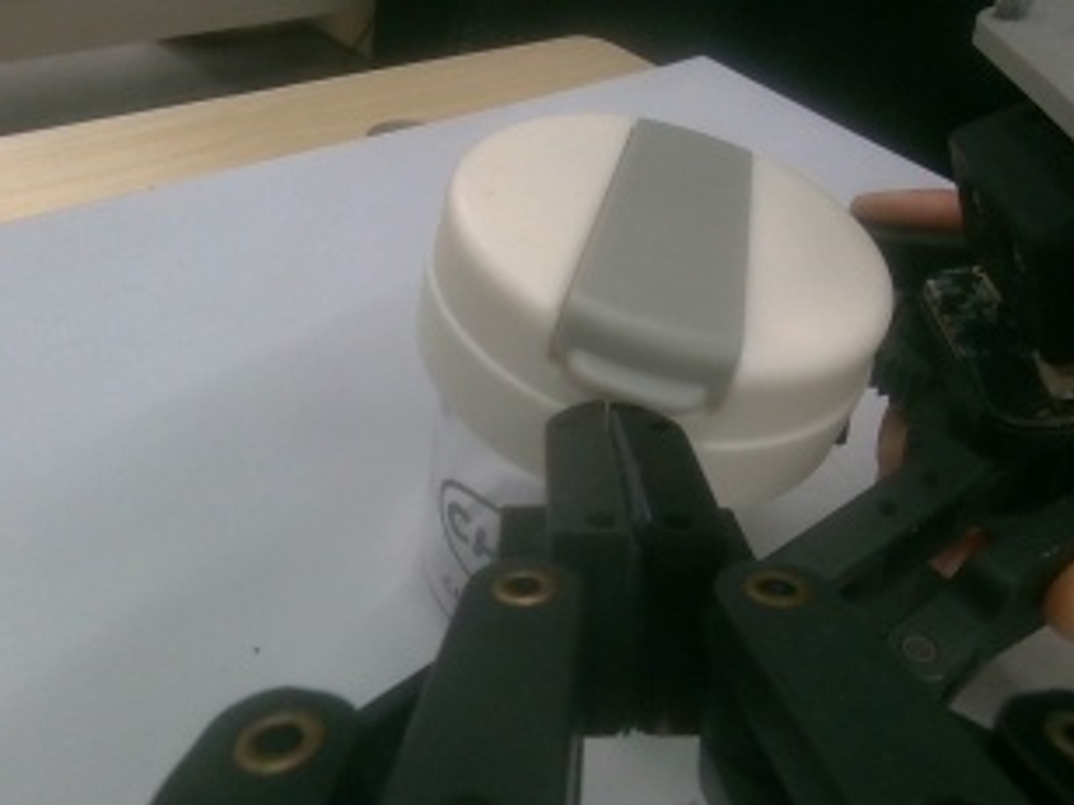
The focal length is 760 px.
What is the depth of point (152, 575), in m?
0.194
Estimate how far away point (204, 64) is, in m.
1.749
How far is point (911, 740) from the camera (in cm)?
5.4
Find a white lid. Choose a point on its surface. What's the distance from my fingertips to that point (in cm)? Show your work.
Where the fingertips would meet: pixel (596, 470), depth ≈ 11.4 cm
White lid: pixel (655, 299), depth ≈ 11.0 cm
Ahead = object depth − fingertip depth = 11.0 − 11.4 = -0.4 cm
Right of the fingertips ≈ 0.8 cm
Down from the fingertips ≈ -2.5 cm
Total distance = √(ahead² + right² + down²) = √((-0.4)² + 0.8² + (-2.5)²) = 2.7 cm
